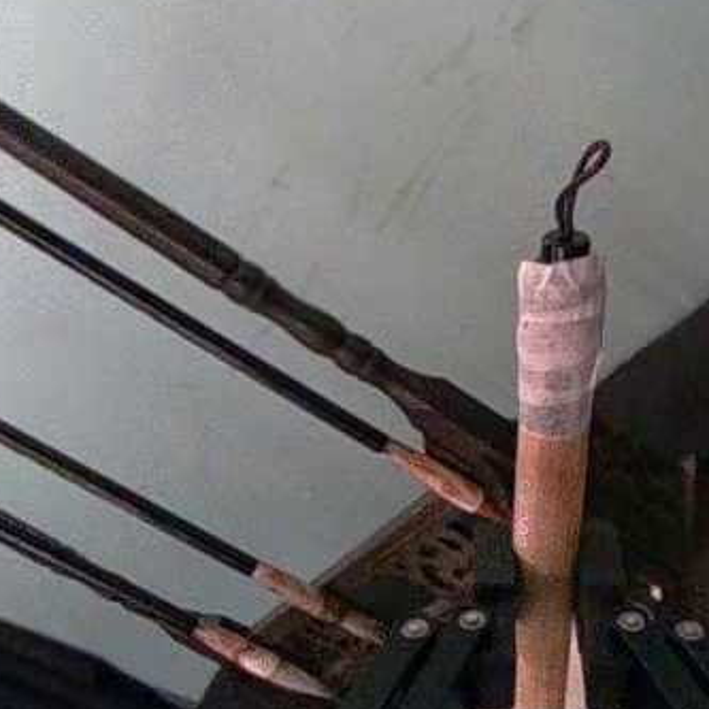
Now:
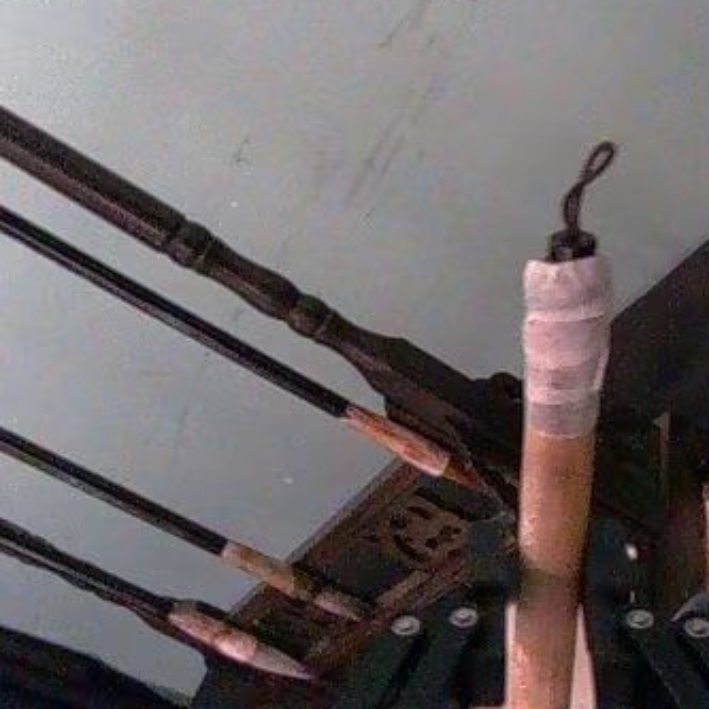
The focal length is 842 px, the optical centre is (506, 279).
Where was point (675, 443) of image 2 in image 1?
[700, 486]
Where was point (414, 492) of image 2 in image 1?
[445, 525]
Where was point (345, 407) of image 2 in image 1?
[385, 443]
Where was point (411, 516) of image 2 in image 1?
[441, 547]
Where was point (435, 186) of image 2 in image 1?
[468, 218]
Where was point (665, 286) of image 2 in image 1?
[690, 324]
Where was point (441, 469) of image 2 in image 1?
[476, 506]
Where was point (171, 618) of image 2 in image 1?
[196, 633]
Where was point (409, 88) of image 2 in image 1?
[448, 124]
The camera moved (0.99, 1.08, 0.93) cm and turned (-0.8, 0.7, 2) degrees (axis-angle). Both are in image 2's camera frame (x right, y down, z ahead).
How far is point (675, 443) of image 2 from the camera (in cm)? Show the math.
Same point in image 1: (700, 486)
Lens distortion: small
Without the rotation = (700, 486) rotated by (0.8, -0.7, -2) degrees = (695, 466)
Shift in y = 466 - 443 = 23 px
Pixels from centre = 466 - 279 = 187 px
Depth = (focal length * move down - pixels from centre * move ahead) / shift = (842 * 1.08 - 187 * 0.93) / 23 = (909.36 - 173.91) / 23 = 735.45 / 23 = 32.0 cm
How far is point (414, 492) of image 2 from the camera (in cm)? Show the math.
Same point in image 1: (445, 525)
Lens distortion: small
Without the rotation = (445, 525) rotated by (0.8, -0.7, -2) degrees = (443, 515)
Shift in x = 443 - 414 = 29 px
Pixels from centre = 443 - 506 = -63 px
Depth = (focal length * move right - pixels from centre * move ahead) / shift = (842 * 0.99 - (-63) * 0.93) / 29 = (833.58 - (-58.59)) / 29 = 892.17 / 29 = 30.8 cm
